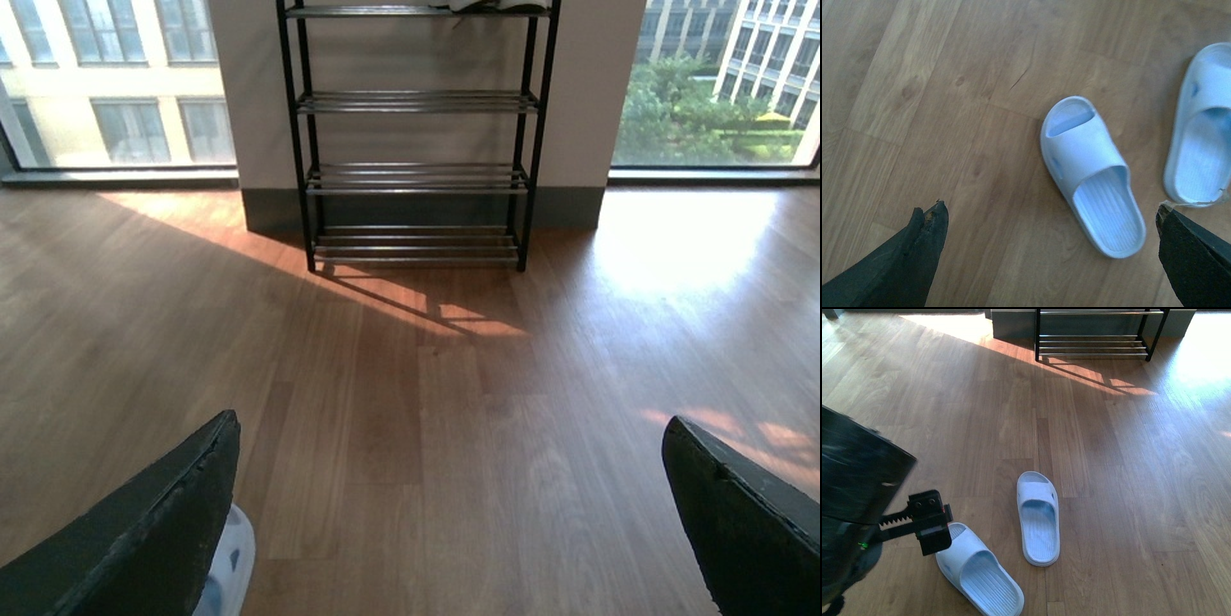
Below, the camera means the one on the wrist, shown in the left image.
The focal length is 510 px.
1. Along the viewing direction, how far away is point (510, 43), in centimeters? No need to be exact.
117 cm
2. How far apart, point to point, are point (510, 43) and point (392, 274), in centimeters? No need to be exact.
60 cm
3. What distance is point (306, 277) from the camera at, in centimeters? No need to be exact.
119 cm
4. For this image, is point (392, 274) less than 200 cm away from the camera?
yes
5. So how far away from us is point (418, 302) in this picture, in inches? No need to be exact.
43 in
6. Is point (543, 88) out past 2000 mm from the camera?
no
